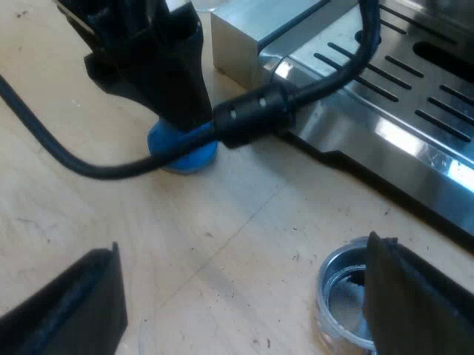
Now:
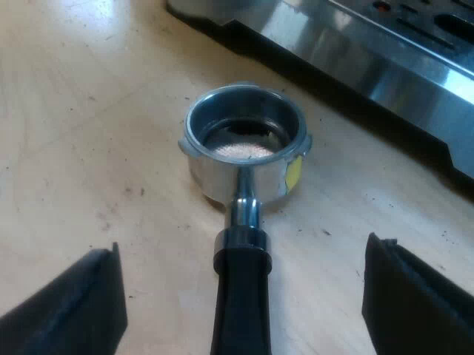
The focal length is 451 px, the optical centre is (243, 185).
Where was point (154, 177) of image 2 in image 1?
[278, 326]
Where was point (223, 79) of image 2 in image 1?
[326, 204]
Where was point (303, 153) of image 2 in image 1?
hidden
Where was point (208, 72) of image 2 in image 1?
[311, 196]
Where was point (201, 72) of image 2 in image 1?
[304, 198]
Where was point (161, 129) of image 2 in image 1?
[276, 268]
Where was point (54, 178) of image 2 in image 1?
[189, 331]
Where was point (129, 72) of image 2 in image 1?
[238, 202]
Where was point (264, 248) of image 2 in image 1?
out of view
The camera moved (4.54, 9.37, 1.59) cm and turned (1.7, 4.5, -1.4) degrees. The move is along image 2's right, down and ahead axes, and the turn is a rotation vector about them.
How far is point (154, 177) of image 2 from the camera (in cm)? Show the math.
Match in image 1: (278, 326)
Lens distortion: small
With the camera's turn undone = (278, 326) rotated by (-1.7, -4.5, 1.4) degrees = (239, 341)
Parallax in y = 341 - 177 = 164 px
Pixels from centre = 341 - 185 = 156 px
Depth = (focal length · move down - pixels from centre · move ahead) / parallax = (451 · 9.37 - 156 · 1.59) / 164 = (4225.87 - 248.04) / 164 = 3977.83 / 164 = 24.3 cm
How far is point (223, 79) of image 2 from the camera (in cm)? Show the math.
Match in image 1: (326, 204)
Lens distortion: small
With the camera's turn undone = (326, 204) rotated by (-1.7, -4.5, 1.4) degrees = (289, 219)
Parallax in y = 219 - 79 = 140 px
Pixels from centre = 219 - 185 = 34 px
Depth = (focal length · move down - pixels from centre · move ahead) / parallax = (451 · 9.37 - 34 · 1.59) / 140 = (4225.87 - 54.06) / 140 = 4171.81 / 140 = 29.8 cm
